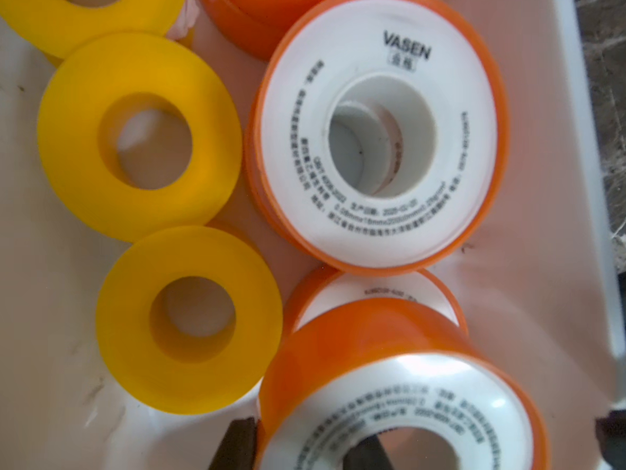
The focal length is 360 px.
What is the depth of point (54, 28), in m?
0.101
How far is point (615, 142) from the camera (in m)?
0.180
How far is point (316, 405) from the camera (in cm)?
7.5
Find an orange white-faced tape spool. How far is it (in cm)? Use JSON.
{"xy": [377, 369], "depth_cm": 7.5}
